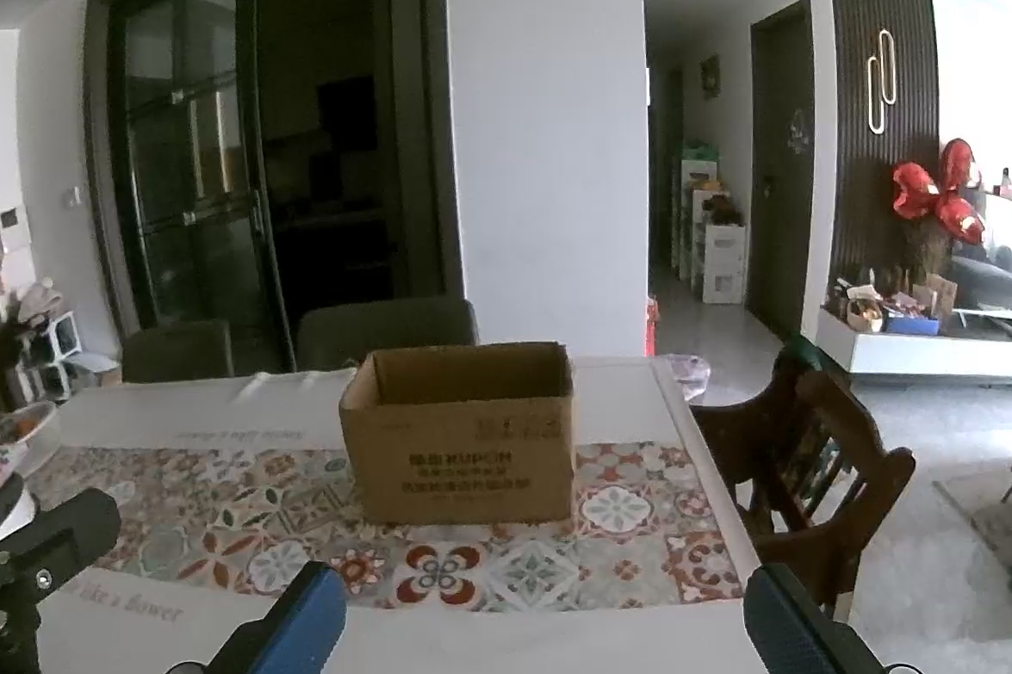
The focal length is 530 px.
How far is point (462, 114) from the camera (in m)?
1.393
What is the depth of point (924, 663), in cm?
101.0
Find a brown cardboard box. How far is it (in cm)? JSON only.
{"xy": [462, 431], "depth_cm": 50.1}
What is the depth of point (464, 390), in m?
0.634
